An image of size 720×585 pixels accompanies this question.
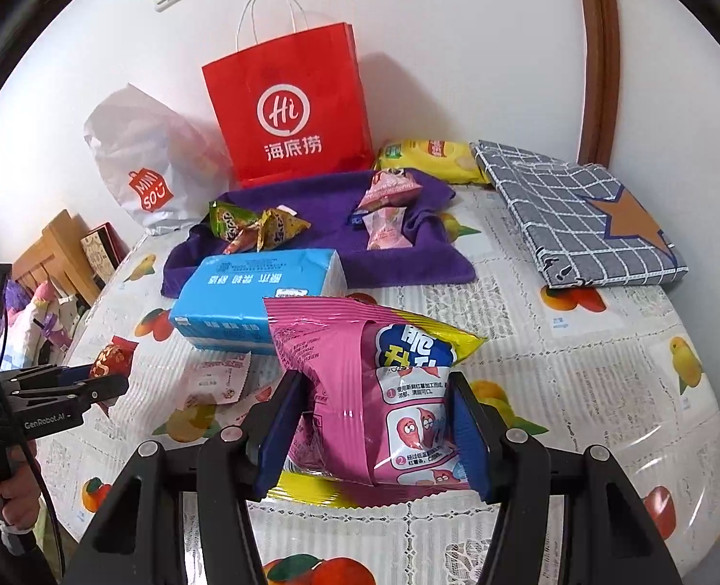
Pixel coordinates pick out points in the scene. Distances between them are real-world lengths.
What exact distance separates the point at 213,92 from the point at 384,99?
11.60 inches

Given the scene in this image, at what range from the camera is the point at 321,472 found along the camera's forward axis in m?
0.099

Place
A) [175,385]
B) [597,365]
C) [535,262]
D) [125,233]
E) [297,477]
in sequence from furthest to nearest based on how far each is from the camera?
[125,233] > [535,262] > [175,385] > [597,365] > [297,477]

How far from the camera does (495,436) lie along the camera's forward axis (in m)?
0.071

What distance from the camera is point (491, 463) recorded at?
0.207ft

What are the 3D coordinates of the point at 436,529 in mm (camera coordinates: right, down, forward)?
(46, 149, 139)

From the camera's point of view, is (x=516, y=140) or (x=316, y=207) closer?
(x=316, y=207)

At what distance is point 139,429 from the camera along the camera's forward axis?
0.685 ft

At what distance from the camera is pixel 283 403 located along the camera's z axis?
0.090 metres

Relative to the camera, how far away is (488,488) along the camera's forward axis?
0.191 feet

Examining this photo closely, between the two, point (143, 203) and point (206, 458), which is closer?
point (206, 458)

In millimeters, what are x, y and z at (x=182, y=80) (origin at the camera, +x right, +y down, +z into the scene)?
(-365, -430, 407)

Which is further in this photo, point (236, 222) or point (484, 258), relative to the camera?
point (236, 222)

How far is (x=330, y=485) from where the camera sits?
10.4 centimetres

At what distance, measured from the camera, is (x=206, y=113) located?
46.4 cm

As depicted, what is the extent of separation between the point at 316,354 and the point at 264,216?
26.7 centimetres

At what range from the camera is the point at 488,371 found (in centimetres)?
21.6

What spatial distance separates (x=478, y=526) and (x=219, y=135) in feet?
2.278

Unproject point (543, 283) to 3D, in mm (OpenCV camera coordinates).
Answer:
(188, -10, 266)

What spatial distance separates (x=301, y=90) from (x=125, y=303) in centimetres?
41.4

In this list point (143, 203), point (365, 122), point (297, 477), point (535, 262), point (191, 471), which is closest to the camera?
point (191, 471)

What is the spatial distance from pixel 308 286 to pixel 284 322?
99mm

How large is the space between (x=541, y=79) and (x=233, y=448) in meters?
0.657
